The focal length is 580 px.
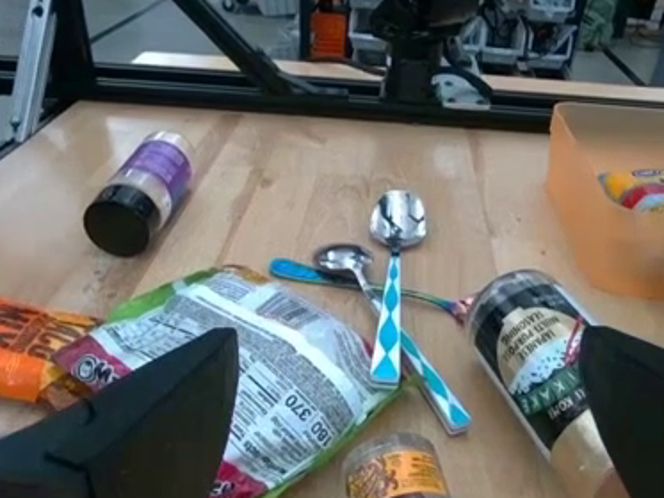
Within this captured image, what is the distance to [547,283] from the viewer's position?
0.287 meters

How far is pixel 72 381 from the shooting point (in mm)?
276

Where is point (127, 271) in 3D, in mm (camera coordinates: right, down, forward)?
(-135, 15, 384)

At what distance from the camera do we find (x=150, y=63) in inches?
28.84

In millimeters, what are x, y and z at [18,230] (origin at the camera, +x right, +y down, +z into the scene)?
(-225, -13, 421)

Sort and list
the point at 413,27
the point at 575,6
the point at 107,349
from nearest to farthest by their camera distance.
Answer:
the point at 107,349
the point at 413,27
the point at 575,6

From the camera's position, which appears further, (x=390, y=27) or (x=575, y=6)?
(x=575, y=6)

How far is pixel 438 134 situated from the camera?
585mm

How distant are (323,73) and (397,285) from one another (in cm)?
42.3

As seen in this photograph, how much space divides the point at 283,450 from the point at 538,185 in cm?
35.5

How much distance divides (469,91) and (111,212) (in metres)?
0.400

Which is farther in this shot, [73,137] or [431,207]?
[73,137]

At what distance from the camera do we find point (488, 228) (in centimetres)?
43.9

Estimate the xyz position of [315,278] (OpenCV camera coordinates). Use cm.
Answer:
(-1.0, 1.9, 37.9)

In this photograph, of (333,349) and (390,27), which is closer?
(333,349)

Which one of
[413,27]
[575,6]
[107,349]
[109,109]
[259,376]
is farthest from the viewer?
[575,6]

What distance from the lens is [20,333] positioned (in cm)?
29.9

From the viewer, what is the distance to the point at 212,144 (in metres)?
0.549

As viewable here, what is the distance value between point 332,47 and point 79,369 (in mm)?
2426

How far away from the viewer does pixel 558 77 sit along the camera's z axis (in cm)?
211.2

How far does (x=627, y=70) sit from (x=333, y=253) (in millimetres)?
3546

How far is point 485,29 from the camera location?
2101 mm

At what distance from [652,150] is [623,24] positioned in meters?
3.810
